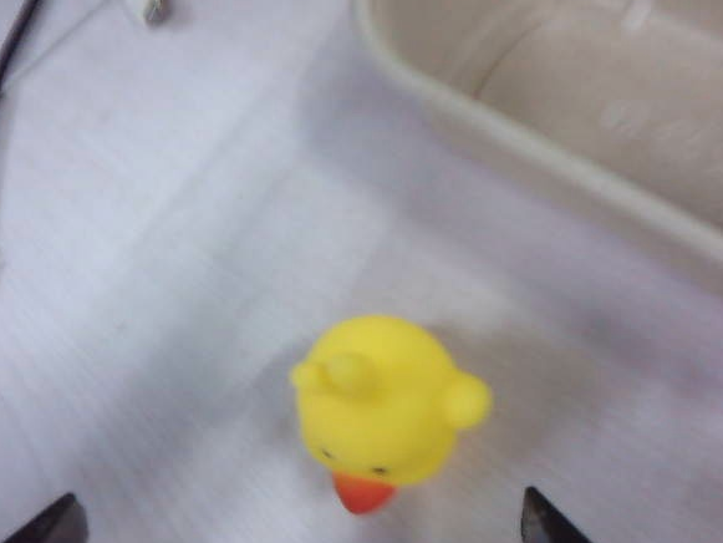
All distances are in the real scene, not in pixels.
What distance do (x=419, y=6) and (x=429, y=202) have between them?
0.057 m

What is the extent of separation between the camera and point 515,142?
12.4cm

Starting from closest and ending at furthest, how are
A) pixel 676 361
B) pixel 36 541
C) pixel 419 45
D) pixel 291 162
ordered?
pixel 36 541, pixel 676 361, pixel 419 45, pixel 291 162

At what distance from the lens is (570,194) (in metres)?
0.151

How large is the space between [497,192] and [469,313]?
0.040 metres

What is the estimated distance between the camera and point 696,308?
0.150 m

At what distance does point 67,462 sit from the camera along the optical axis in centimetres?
16.5

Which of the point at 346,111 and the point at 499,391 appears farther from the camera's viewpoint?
the point at 346,111

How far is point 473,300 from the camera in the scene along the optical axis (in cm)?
16.2

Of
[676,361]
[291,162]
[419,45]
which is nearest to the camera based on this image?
[676,361]

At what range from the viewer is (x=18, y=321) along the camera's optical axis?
0.615 ft

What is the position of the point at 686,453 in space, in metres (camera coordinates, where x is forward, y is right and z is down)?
(0.137, 0.078, 0.044)

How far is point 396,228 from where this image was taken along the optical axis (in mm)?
176

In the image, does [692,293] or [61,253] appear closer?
[692,293]

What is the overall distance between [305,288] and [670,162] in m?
0.113

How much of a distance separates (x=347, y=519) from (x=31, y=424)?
10.2cm

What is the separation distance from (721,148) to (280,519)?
160 mm

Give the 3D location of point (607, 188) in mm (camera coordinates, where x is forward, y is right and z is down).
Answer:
(115, 50, -17)

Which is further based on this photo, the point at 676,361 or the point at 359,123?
the point at 359,123

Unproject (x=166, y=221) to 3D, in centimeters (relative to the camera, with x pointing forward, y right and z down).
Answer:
(19.3, -6.6, -1.7)

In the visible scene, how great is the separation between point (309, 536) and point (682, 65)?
0.176 m

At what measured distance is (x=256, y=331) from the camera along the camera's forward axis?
170mm

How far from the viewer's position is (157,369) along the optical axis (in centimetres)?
17.1
